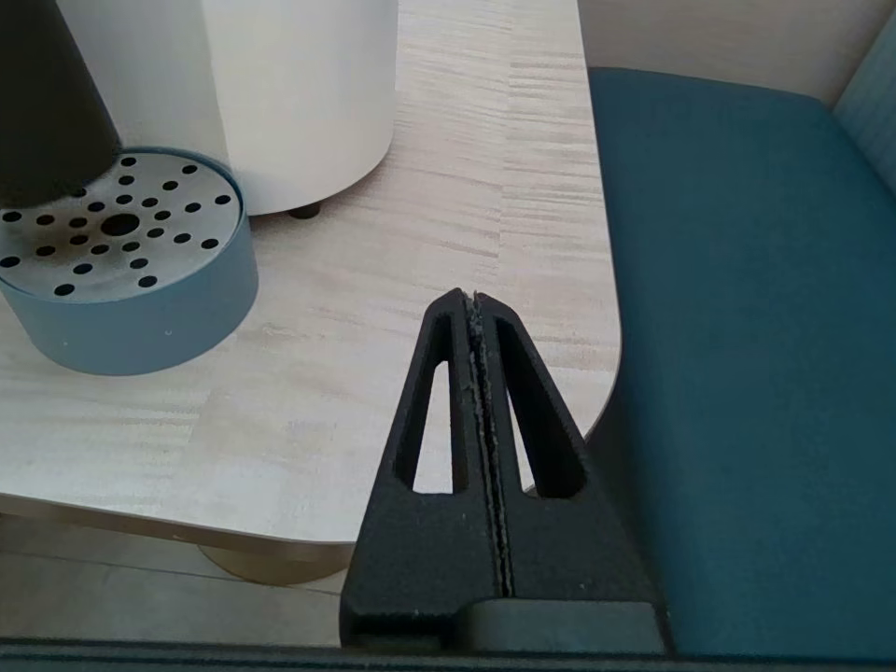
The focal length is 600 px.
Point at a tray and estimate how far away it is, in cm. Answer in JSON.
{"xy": [121, 281], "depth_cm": 26.5}
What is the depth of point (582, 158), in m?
0.444
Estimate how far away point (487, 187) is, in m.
0.412
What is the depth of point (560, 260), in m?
0.366
